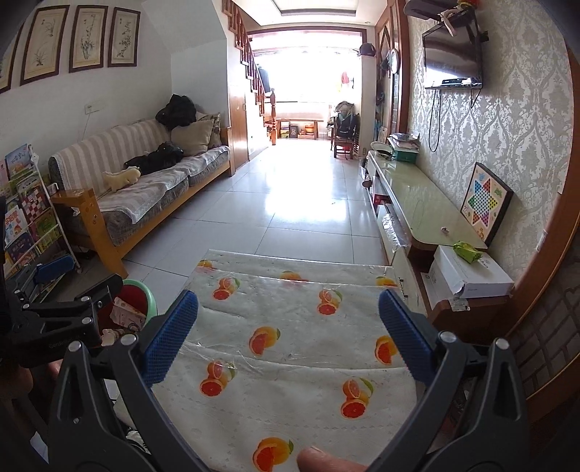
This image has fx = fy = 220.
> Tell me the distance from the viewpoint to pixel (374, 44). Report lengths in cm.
253.6 centimetres
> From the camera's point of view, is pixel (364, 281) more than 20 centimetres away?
yep
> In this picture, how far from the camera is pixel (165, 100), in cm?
211.5 centimetres
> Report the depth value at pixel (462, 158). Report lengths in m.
0.933 metres
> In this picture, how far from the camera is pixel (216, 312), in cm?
45.0 centimetres
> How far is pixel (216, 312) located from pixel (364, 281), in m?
0.361 metres
